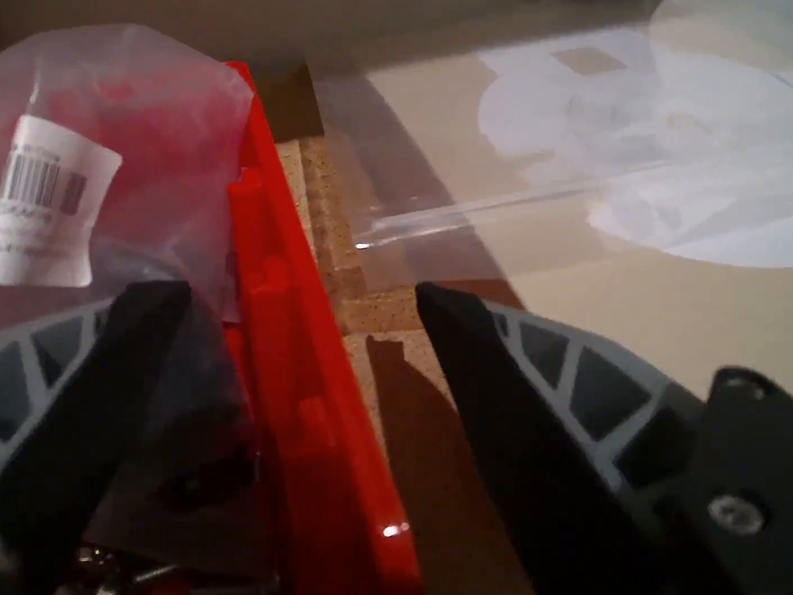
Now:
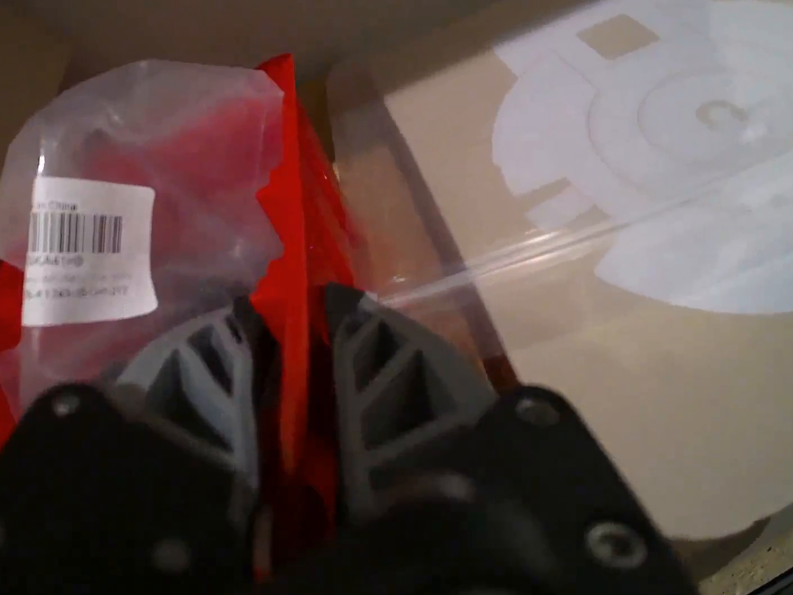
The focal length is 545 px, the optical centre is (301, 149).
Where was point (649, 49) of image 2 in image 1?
[618, 72]
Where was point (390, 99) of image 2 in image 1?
[373, 75]
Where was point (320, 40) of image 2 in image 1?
[286, 37]
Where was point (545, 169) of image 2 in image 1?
[529, 143]
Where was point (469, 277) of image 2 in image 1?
[462, 214]
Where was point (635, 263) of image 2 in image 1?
[621, 218]
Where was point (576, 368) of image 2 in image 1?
[575, 293]
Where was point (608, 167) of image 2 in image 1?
[588, 148]
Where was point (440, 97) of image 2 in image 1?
[424, 79]
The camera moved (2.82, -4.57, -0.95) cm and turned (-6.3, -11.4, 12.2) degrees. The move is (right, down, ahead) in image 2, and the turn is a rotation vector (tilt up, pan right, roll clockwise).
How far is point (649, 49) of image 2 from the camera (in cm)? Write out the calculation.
In image 1: (618, 72)
Lens distortion: too large to triangulate
Estimated depth ≈ 18.4 cm
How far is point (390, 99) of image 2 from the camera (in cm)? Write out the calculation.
In image 1: (373, 75)
Lens distortion: small
With the camera's turn undone = (373, 75) rotated by (6.3, 11.4, -12.2) degrees = (465, -18)
Shift in y = -18 - 99 = -117 px
Pixels from centre = -18 - 149 = -167 px
Depth = (focal length * move down - pixels from centre * move ahead) / shift = (545 * (-4.57) - (-167) * (-0.95)) / (-117) = (-2490.65 - 158.65) / (-117) = -2649.3 / (-117) = 22.6 cm
